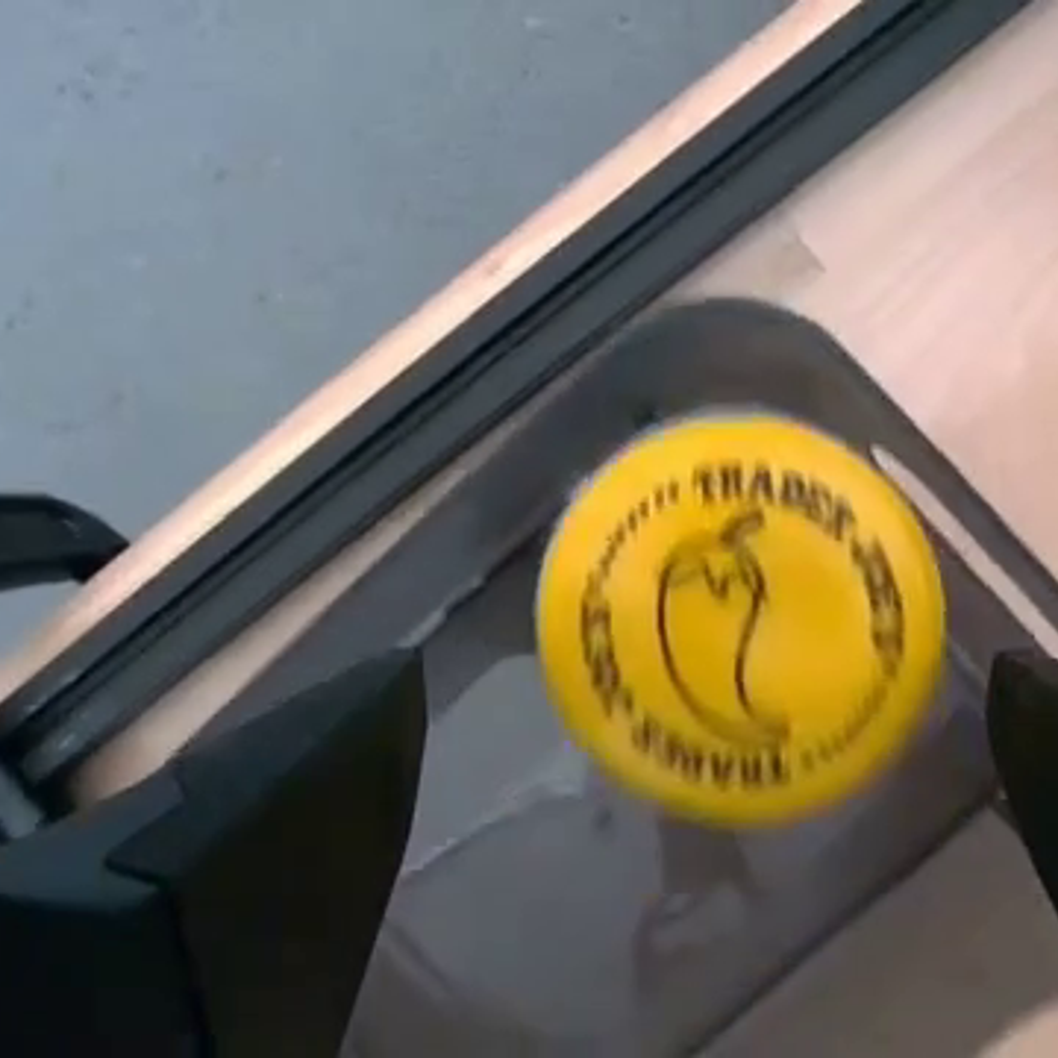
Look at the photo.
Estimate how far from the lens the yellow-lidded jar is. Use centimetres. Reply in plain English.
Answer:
It's about 10.8 cm away.
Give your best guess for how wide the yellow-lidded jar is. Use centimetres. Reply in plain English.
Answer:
About 4.7 cm.
